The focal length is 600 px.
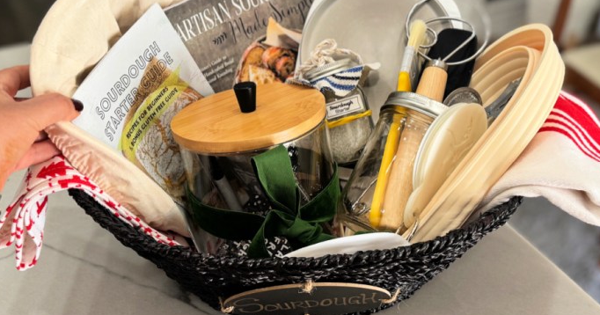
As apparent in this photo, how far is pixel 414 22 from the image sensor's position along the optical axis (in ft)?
2.04

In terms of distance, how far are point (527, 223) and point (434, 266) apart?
1.25 metres

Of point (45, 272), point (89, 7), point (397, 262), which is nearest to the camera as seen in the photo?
point (397, 262)

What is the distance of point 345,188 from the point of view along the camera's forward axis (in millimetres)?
566

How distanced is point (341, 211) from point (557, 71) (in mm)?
221

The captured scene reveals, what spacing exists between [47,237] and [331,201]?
0.36 m

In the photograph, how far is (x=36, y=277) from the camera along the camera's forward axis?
0.63m

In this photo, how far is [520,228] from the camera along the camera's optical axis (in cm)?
163

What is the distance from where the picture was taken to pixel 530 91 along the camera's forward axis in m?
0.47

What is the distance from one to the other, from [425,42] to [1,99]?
0.41 m

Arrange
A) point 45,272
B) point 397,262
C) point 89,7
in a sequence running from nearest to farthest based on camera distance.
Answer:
point 397,262 → point 89,7 → point 45,272

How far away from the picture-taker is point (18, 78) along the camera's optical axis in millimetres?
535

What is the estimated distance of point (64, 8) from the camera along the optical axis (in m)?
0.52

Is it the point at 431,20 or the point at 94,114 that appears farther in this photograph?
the point at 431,20

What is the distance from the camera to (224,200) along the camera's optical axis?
0.56 metres

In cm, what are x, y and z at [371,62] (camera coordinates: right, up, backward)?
(8, 11, -68)

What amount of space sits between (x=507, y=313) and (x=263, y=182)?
0.90 feet

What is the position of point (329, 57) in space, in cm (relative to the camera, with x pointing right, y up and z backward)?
(3, 10, -59)

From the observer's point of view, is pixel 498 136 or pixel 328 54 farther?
pixel 328 54

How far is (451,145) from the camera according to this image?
50 centimetres

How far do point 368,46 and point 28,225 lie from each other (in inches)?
16.0

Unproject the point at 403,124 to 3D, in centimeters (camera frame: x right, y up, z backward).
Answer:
(9, 3, -55)

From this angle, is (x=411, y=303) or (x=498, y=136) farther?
(x=411, y=303)
